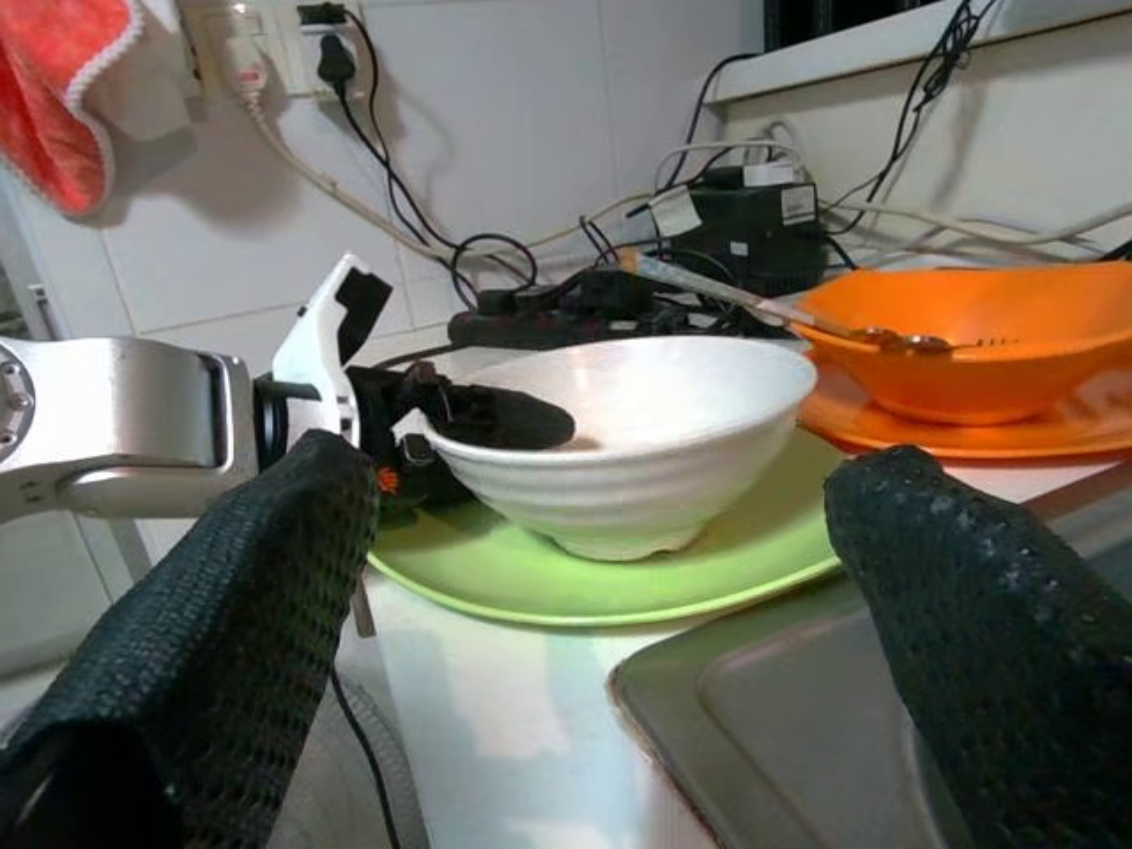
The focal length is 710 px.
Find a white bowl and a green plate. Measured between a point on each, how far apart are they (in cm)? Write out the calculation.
White bowl: pixel (681, 416), depth ≈ 34.5 cm
Green plate: pixel (466, 558), depth ≈ 30.1 cm
Difference in the image plane ≈ 11.6 cm
Depth difference = 34.5 − 30.1 = 4.4 cm
Total distance = √(difference in the image plane² + depth difference²) = √(11.6² + 4.4²) = 12.4 cm
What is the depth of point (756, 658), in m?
0.216
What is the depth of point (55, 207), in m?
0.632
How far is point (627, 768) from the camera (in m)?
0.191
